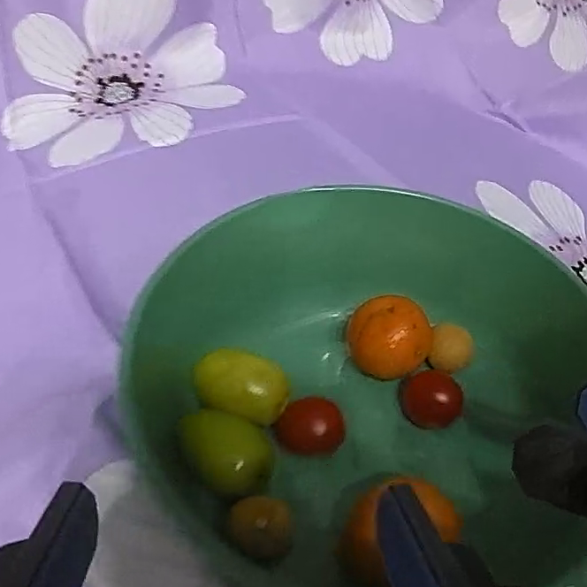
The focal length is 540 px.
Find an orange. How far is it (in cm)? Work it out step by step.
Pixel: (385, 334)
Opposite edges: (350, 356), (426, 318)
Apparent span = √((426 − 350)² + (356 − 318)²) = 85 px
Real span ≈ 4.2 cm
Depth = focal length × real span ÷ apparent span = 540 × 4.2 ÷ 85 = 26.7 cm
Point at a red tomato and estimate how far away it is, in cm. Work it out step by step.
Pixel: (308, 426)
Opposite edges: (273, 425), (344, 425)
Apparent span = 344 − 273 = 71 px
Real span ≈ 3.1 cm
Depth = focal length × real span ÷ apparent span = 540 × 3.1 ÷ 71 = 23.6 cm
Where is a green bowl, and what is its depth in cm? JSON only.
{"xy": [273, 278], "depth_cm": 26.7}
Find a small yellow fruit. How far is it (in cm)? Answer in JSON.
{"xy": [450, 354], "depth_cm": 26.3}
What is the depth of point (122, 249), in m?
0.33
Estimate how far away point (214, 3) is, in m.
0.49
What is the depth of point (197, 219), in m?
0.35
